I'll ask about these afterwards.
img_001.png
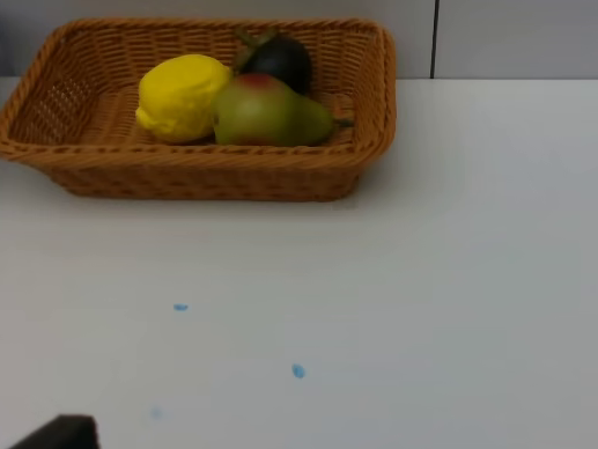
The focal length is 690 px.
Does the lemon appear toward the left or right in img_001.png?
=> left
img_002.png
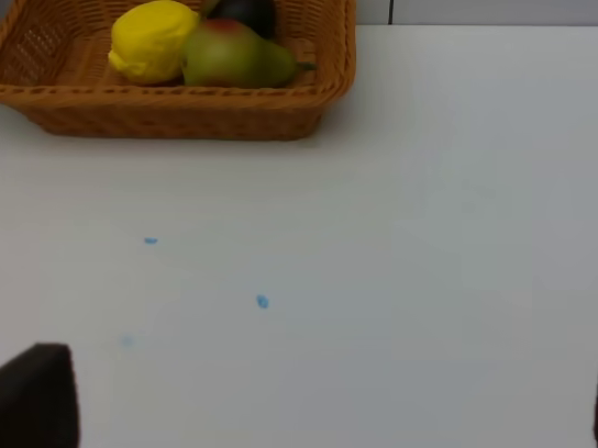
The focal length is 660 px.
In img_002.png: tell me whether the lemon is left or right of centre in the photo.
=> left
